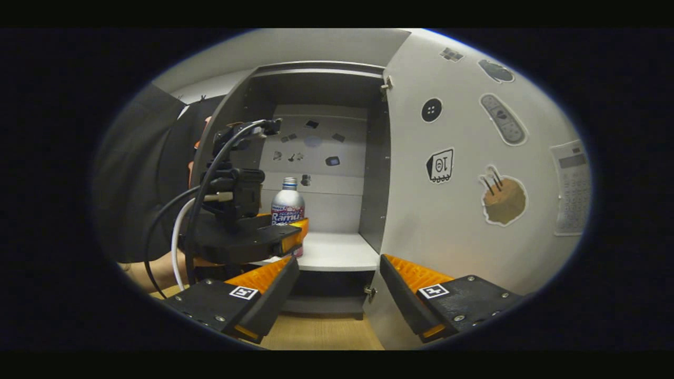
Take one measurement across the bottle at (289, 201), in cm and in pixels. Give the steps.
Physical size: about 6.5 cm
Edges: (272, 201), (304, 201)
Size in pixels = 304 - 272 = 32 px
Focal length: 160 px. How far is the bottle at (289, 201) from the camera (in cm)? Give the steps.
Depth = focal length * physical size / size in pixels = 160 * 6.5 / 32 = 32.5 cm
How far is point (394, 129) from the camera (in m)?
0.282
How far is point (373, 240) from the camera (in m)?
0.422
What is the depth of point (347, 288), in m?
0.476
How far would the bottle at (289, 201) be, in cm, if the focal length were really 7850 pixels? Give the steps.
Depth = focal length * physical size / size in pixels = 7850 * 6.5 / 32 = 1594.5 cm
